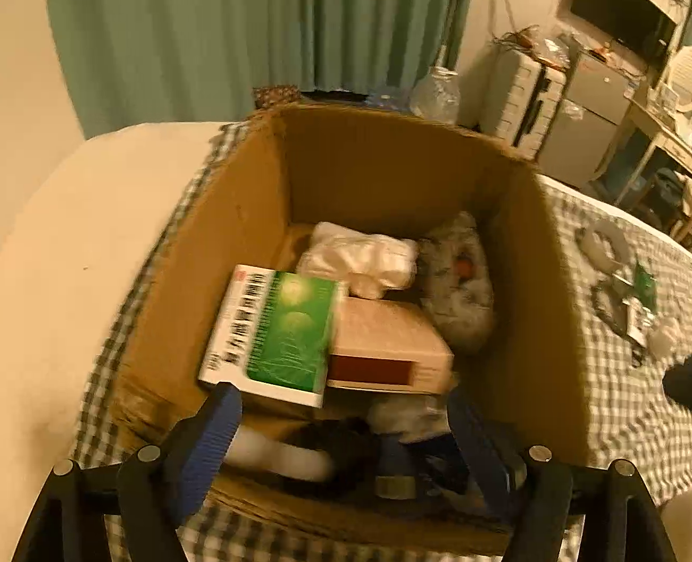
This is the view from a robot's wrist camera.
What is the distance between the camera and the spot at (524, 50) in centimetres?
about 113.4 centimeters
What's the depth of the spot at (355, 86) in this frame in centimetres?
about 181.4 centimeters
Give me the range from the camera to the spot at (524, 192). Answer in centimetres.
about 22.6 centimeters
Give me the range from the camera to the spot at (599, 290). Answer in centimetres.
about 34.2 centimeters
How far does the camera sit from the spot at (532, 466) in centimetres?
about 6.6 centimeters
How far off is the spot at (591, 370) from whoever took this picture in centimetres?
about 28.0 centimeters
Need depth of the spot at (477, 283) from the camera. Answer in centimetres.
about 24.1 centimeters
